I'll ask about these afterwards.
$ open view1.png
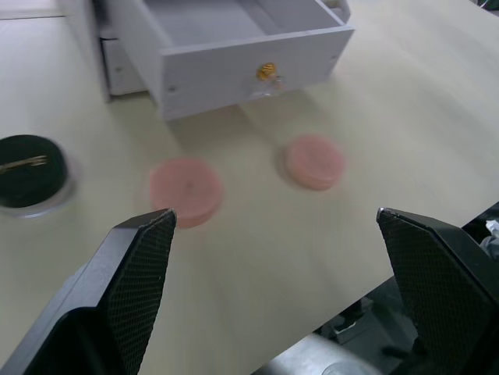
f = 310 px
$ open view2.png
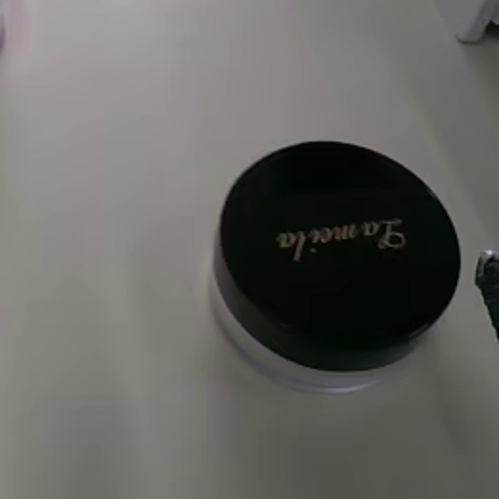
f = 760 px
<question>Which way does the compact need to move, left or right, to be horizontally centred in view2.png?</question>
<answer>left</answer>
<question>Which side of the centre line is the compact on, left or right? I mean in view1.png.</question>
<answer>left</answer>
